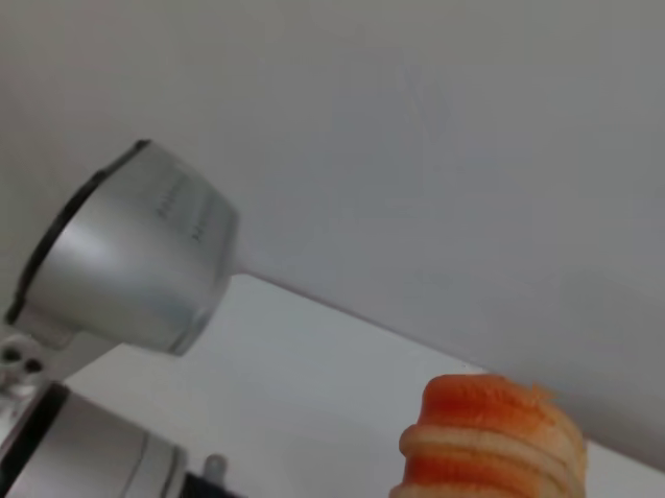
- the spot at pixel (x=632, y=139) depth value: 33.8 cm.
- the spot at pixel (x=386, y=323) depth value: 59.6 cm.
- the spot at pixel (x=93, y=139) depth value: 82.4 cm.
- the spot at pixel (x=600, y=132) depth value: 34.8 cm.
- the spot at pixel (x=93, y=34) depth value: 67.0 cm.
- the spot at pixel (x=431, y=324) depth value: 55.0 cm.
